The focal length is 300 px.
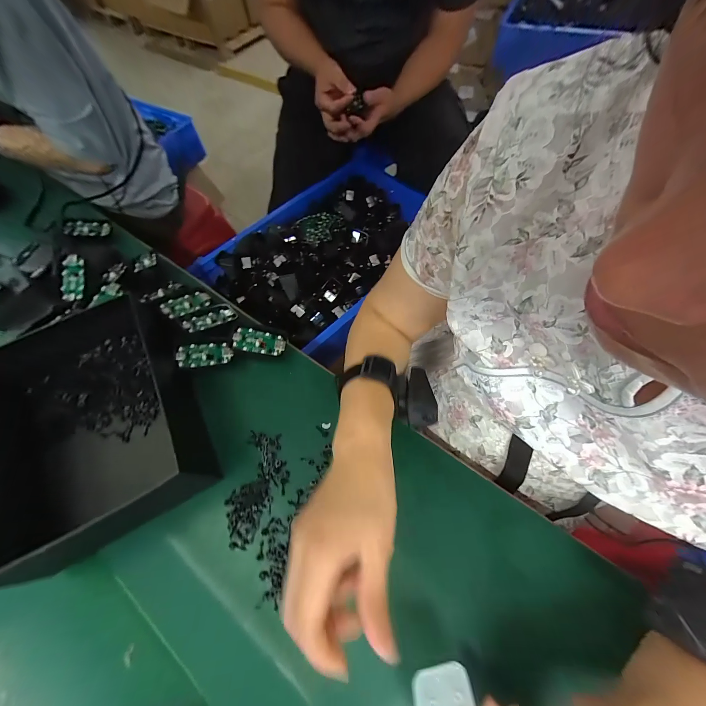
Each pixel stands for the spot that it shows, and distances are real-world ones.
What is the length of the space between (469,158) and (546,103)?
0.047 meters

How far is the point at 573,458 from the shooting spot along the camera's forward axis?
0.236 m

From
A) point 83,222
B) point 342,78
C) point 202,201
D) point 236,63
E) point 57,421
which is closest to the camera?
point 57,421

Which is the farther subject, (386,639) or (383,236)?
(383,236)

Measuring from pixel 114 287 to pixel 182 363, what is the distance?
14.2 cm

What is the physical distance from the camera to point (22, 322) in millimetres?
409

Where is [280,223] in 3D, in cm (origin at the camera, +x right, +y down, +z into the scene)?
(-19.1, -34.2, 78.8)

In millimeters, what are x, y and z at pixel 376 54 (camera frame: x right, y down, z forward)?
(54, -684, 683)

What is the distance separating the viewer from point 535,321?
20.2cm

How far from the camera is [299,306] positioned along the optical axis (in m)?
0.667

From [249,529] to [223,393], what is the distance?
157mm

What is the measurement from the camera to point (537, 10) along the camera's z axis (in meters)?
0.890

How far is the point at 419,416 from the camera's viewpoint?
0.918ft

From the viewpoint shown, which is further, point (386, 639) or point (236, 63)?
point (236, 63)

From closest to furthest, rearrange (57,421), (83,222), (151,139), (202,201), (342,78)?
(57,421)
(83,222)
(342,78)
(151,139)
(202,201)

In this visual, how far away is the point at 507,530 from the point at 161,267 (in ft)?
1.851

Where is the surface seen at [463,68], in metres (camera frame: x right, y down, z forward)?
(0.429, -1.103, 1.158)

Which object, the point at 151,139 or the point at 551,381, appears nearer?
the point at 551,381

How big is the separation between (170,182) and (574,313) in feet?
2.980

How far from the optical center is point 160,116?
1.033m

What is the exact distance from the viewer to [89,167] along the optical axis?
561 mm

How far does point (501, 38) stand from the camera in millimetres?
911

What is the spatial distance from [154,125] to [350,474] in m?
1.409
